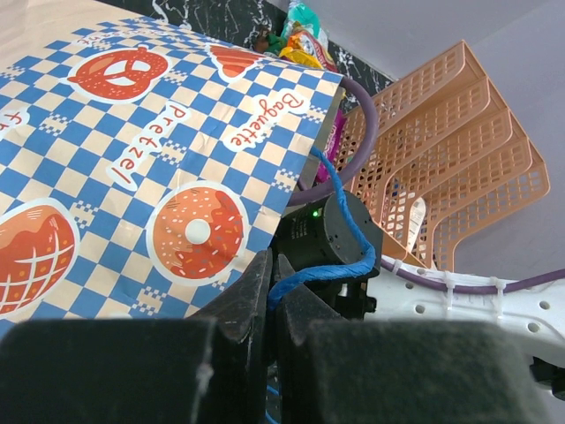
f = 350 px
Q1. Let me know the depth of point <123, 402>. Report lengths in metres.
A1. 0.029 meters.

Q2. What's the 3D distance point <439, 148> to point <384, 101>? Report lengths in metres.
A2. My estimate is 0.160 meters.

Q3. How far off is point <436, 302> from whoever took this picture? Report lengths in metres.
A3. Its depth is about 0.295 meters.

Q4. Can you tell how far point <439, 148> is from the camera? Report lengths in metres.
A4. 0.685 meters.

Q5. What's the depth to point <535, 193>? Report lengths in metres.
A5. It's roughly 0.645 meters from the lens.

Q6. distance from camera to point <420, 183>? Report lengths in metres.
A6. Around 0.683 meters.

Q7. Estimate the camera's range to point <411, 169>. Report lengths in metres.
A7. 0.718 meters from the camera.

